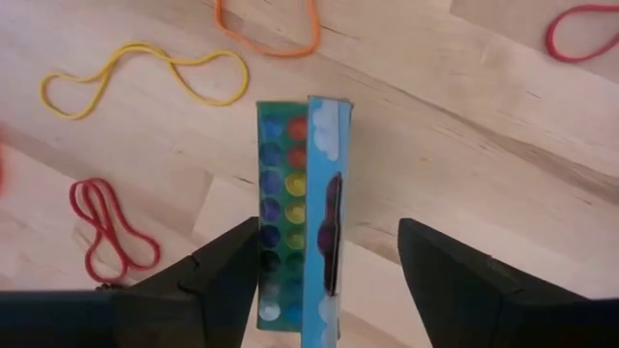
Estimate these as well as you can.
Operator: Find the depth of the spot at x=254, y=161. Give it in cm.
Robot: 19.2 cm
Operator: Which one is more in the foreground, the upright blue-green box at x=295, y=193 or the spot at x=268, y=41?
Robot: the upright blue-green box at x=295, y=193
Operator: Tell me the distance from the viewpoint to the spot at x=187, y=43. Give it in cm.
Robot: 18.9 cm
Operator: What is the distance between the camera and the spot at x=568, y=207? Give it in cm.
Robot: 17.1 cm
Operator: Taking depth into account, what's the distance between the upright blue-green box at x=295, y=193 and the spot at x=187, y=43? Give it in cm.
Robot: 14.6 cm
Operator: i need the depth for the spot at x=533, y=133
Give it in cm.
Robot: 16.9 cm
